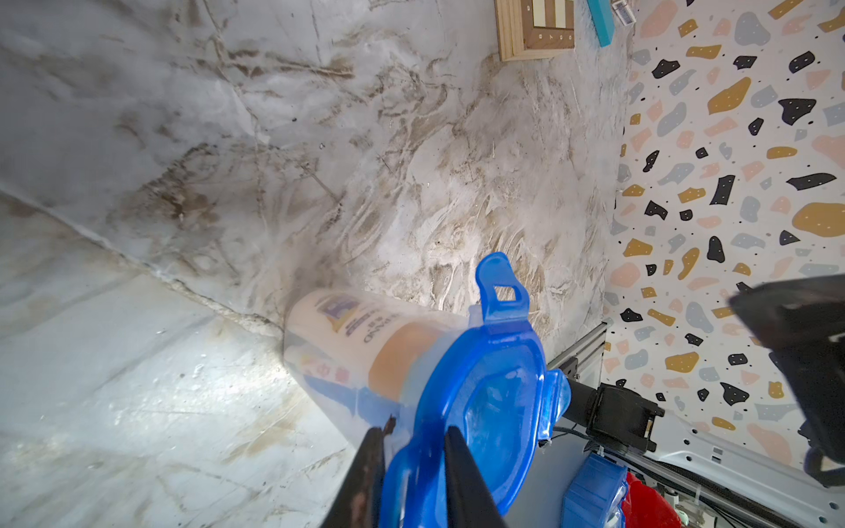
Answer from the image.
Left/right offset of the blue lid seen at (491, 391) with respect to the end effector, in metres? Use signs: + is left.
-0.029
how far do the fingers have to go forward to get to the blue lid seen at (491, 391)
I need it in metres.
0.023
